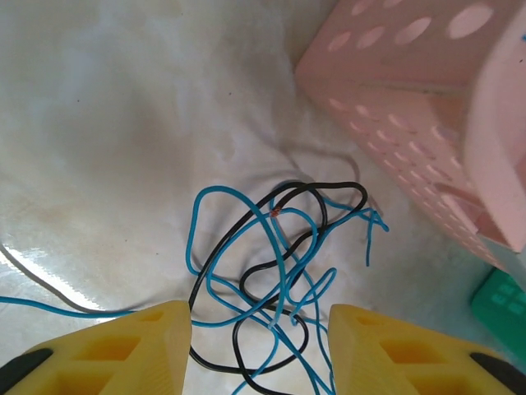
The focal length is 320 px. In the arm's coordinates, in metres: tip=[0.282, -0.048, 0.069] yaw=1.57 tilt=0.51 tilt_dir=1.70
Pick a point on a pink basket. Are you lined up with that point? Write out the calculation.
Pink basket: at (422, 77)
Spot straight below the gripper: (196, 234)
Gap right in the image ~ 0.033 m
Gap up in the image ~ 0.066 m
Image right, in the arm's axes = (cos(yaw), sin(yaw)) = (cos(1.57), sin(1.57)) = (0.001, 1.000)
Image up, in the arm's axes = (-sin(yaw), cos(yaw)) = (-1.000, 0.001)
Move = gap right * image right + gap up * image up = 0.033 * (0.001, 1.000) + 0.066 * (-1.000, 0.001) = (-0.066, 0.033) m
Goal = tip + move = (0.282, -0.048) + (-0.066, 0.033) = (0.216, -0.015) m
Distance to move = sqrt((-0.066)**2 + 0.033**2) = 0.074 m
Lined up (within 0.02 m)? 0.074 >= 0.02, so no
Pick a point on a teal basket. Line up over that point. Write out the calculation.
Teal basket: at (499, 300)
Spot straight below the gripper: (196, 234)
Gap right in the image ~ 0.242 m
Gap up in the image ~ -0.109 m
Image right, in the arm's axes = (cos(yaw), sin(yaw)) = (cos(1.57), sin(1.57)) = (0.001, 1.000)
Image up, in the arm's axes = (-sin(yaw), cos(yaw)) = (-1.000, 0.001)
Move = gap right * image right + gap up * image up = 0.242 * (0.001, 1.000) + (-0.109) * (-1.000, 0.001) = (0.109, 0.242) m
Goal = tip + move = (0.282, -0.048) + (0.109, 0.242) = (0.391, 0.194) m
Distance to move = sqrt(0.109**2 + 0.242**2) = 0.265 m
Lined up before moving (within 0.02 m)? 0.265 >= 0.02, so no
